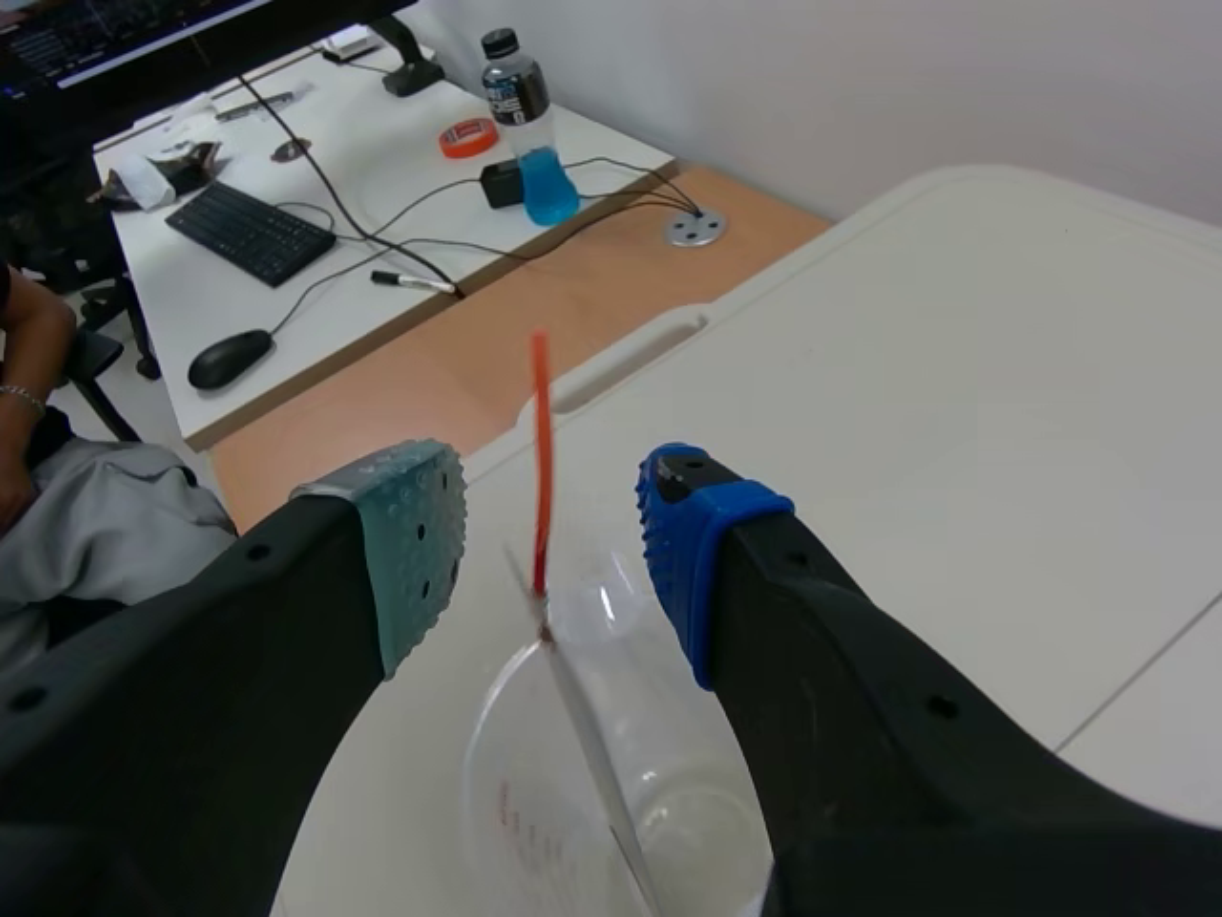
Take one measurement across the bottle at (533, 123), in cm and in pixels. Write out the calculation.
Physical size ≈ 5.7 cm
Edge pixels: (505, 133), (550, 118)
Apparent size = √((550 − 505)² + (133 − 118)²) = 47 px
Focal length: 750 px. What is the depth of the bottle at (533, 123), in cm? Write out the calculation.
Distance = focal length × physical size / apparent size = 750 × 5.7 / 47 = 91.0 cm
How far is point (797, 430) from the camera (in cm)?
36.4
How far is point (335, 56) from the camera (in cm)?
159.0
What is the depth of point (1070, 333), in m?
0.37
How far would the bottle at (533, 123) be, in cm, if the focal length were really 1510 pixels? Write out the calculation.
Distance = focal length × physical size / apparent size = 1510 × 5.7 / 47 = 183.1 cm
